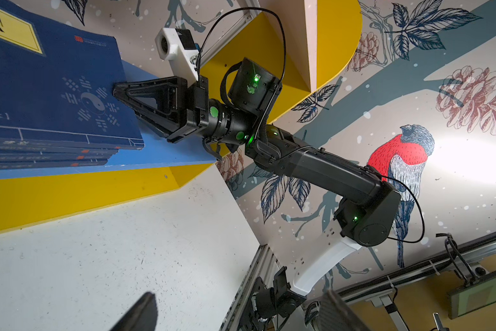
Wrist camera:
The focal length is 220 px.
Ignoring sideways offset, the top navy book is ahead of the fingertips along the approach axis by 129 mm.
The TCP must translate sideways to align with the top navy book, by 167 mm left.
